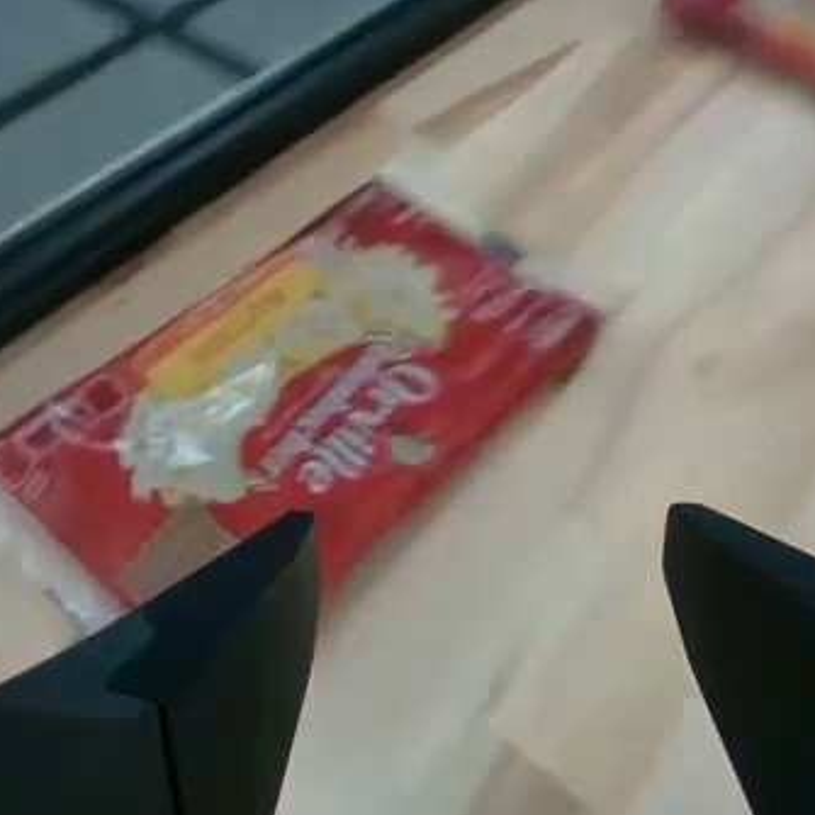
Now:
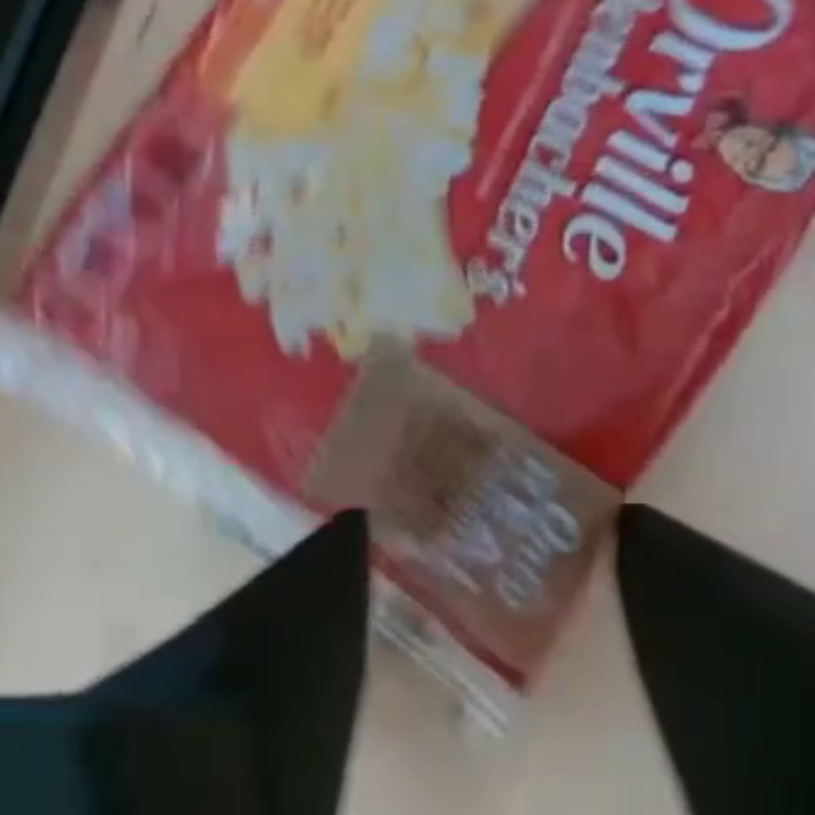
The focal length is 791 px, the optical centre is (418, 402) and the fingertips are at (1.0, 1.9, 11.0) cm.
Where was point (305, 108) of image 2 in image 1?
[185, 388]
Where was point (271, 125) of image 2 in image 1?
[164, 392]
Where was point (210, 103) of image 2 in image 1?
[134, 376]
